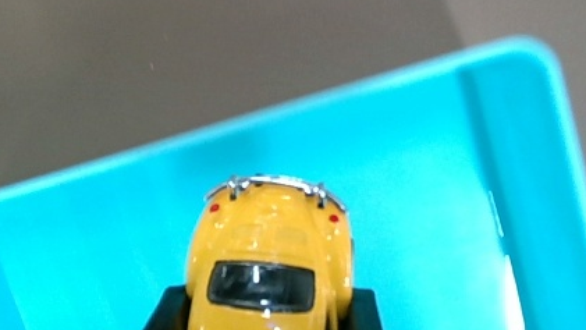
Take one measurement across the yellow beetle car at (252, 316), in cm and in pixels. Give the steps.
Actual size ~ 3.9 cm
Edges: (189, 314), (340, 319)
Size in pixels = sqrt((340 - 189)**2 + (319 - 314)**2) = 151 px
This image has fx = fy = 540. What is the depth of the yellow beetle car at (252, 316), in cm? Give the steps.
Depth = focal length * actual size / size in pixels = 540 * 3.9 / 151 = 13.9 cm
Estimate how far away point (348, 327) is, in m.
0.145
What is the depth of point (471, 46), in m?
0.277
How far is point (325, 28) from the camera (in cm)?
28.3
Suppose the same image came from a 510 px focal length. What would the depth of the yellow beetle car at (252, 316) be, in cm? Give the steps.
Depth = focal length * actual size / size in pixels = 510 * 3.9 / 151 = 13.2 cm
